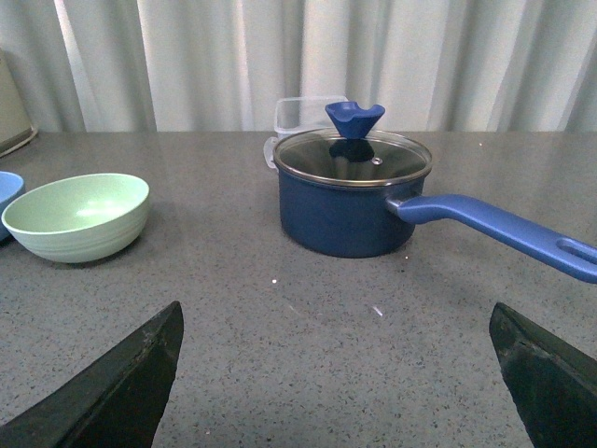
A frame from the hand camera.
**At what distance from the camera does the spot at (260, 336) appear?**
29.4 centimetres

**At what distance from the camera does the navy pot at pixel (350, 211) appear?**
35.0 centimetres

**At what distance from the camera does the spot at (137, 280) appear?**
35.4 centimetres

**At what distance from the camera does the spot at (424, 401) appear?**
24.5 centimetres

